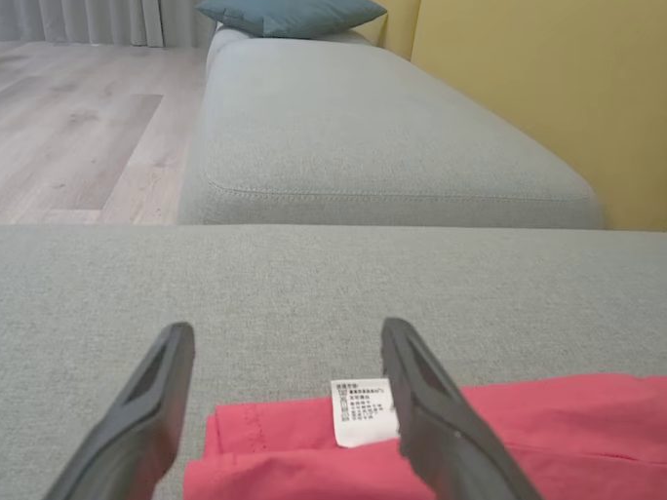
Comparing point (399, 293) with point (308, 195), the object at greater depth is point (308, 195).
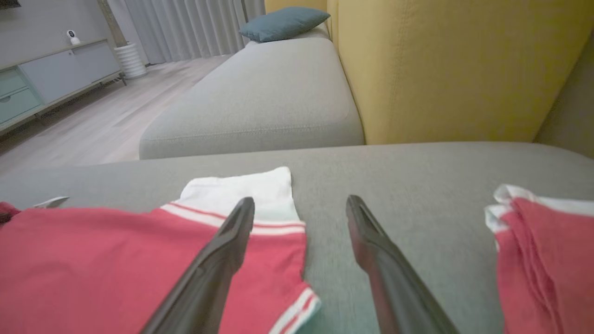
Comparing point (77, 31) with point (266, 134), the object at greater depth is point (77, 31).
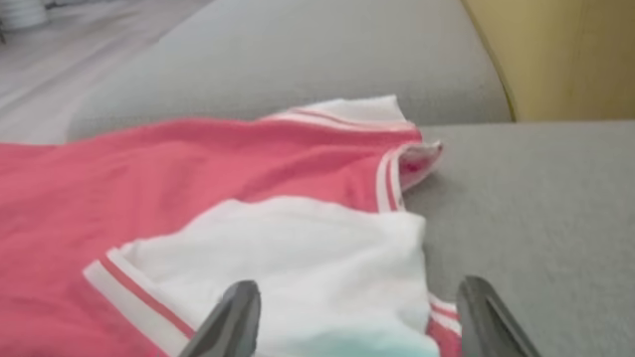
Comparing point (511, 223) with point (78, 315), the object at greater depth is point (511, 223).
